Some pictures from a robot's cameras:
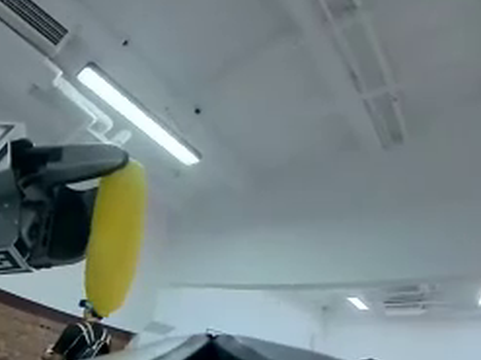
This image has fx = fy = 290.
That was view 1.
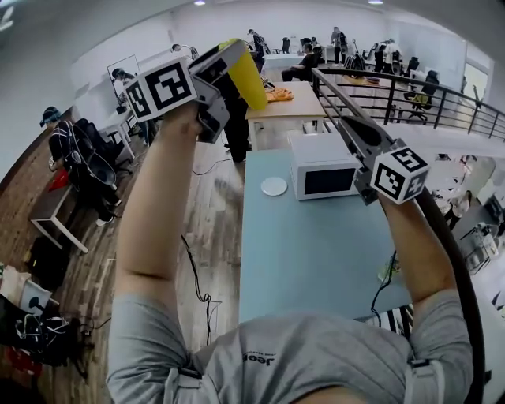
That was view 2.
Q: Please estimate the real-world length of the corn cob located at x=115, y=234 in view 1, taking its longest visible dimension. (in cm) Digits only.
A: 15.7
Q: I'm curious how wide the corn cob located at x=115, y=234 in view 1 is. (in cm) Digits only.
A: 5.0
